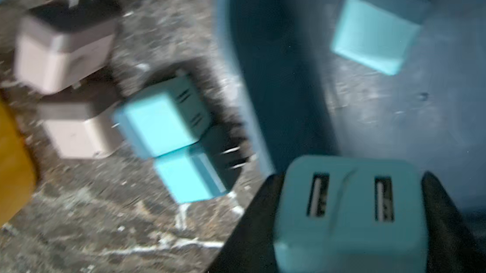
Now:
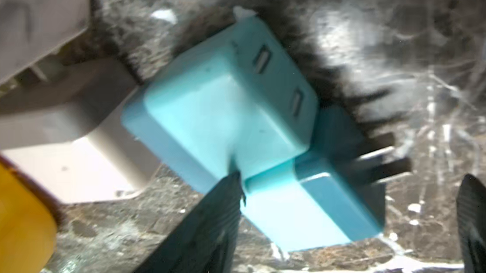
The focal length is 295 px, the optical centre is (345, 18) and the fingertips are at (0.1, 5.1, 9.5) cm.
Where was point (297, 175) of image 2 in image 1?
[188, 155]
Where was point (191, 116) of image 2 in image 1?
[144, 118]
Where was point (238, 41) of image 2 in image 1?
[174, 85]
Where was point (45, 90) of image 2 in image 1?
[76, 94]
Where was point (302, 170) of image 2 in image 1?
[191, 153]
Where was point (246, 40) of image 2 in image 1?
[179, 85]
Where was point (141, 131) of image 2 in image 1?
[118, 122]
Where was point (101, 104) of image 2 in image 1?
[101, 105]
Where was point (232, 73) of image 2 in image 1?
[168, 100]
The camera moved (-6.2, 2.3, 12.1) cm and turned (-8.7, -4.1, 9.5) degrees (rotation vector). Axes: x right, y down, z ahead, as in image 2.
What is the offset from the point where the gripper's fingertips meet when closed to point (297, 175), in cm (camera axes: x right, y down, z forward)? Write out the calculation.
Match in image 1: (188, 155)
Lens distortion: small, but non-square pixels can throw off triangulation
Depth by eye ≈ 9.1 cm
Right of the camera ≈ -1.5 cm
Down from the camera ≈ 4.5 cm
Offset = (right, down, depth) - fingertips = (-1.5, 4.5, 9.1) - (0.1, 5.1, 9.5) = (-1.6, -0.6, -0.4) cm
Would closing now pinch that exact spot? yes
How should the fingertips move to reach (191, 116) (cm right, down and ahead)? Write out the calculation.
Match in image 1: (144, 118)
Lens distortion: small, but non-square pixels can throw off triangulation
Depth by eye ≈ 8.3 cm
Right of the camera = (x - centre x) · depth / focal length = (191 - 345) · 8.3 / 295 = -4.3 cm
Down from the camera = (y - centre y) · depth / focal length = (116 - 18) · 8.3 / 295 = 2.8 cm
Offset = (right, down, depth) - fingertips = (-4.3, 2.8, 8.3) - (0.1, 5.1, 9.5) = (-4.4, -2.3, -1.2) cm
Would closing now pinch that exact spot? no
